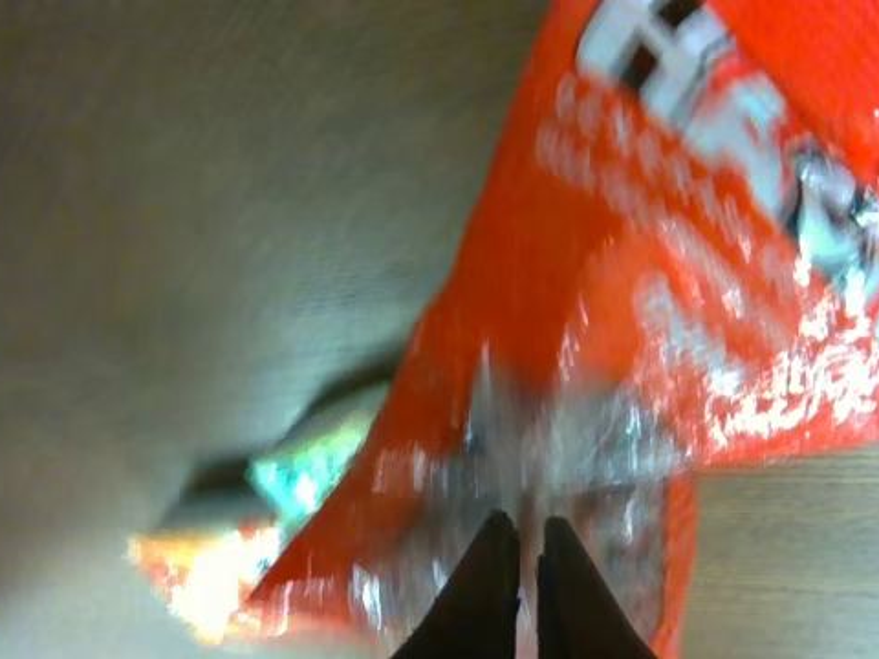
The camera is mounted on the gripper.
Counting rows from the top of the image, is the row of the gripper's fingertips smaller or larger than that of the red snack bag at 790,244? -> Larger.
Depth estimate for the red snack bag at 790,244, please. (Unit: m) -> 0.116 metres.
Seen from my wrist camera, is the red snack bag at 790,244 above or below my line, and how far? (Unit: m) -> Up 0.038 metres.
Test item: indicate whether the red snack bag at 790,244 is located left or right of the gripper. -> Right.
